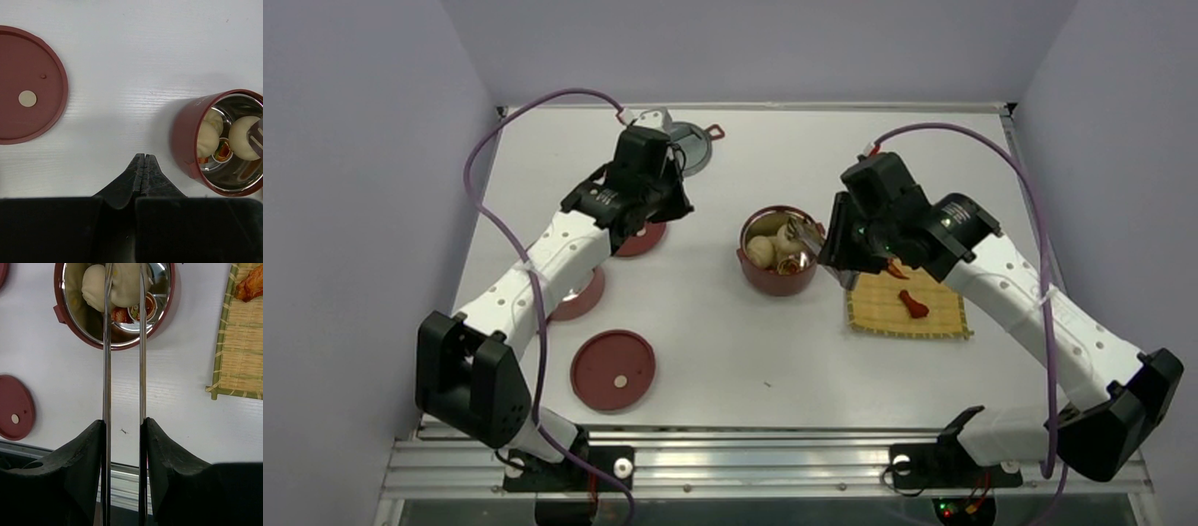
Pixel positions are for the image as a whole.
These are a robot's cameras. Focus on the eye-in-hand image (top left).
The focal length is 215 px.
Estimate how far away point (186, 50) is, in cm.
35.1
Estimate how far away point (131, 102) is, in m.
0.327
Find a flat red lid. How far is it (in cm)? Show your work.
Pixel: (10, 82)
Edges: (22, 30), (22, 142)
Apparent span = 142 - 30 = 112 px
Physical span ≈ 13.8 cm
Depth = focal length · physical span / apparent span = 215 · 13.8 / 112 = 26.5 cm
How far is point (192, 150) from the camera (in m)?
0.262
